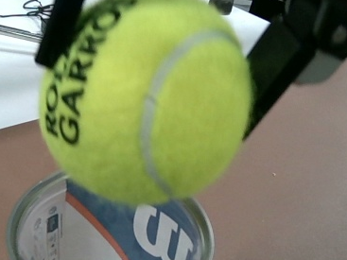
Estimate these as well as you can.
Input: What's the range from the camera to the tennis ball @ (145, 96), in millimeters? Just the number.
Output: 106
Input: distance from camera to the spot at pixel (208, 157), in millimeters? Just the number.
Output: 120
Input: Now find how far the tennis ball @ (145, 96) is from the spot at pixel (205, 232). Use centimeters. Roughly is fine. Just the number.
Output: 7
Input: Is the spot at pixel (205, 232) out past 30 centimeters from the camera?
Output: No
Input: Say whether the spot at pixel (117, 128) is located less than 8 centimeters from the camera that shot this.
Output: No
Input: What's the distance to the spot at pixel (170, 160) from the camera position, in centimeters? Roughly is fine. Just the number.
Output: 11
